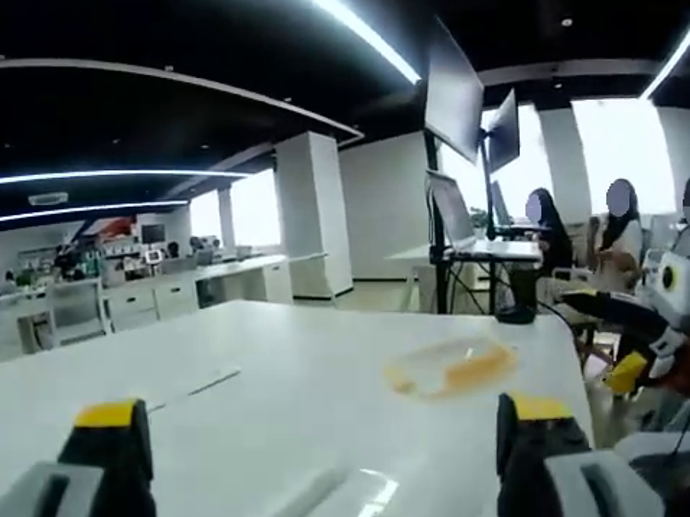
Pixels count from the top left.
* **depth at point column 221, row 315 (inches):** 38.7
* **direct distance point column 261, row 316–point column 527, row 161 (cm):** 478.2
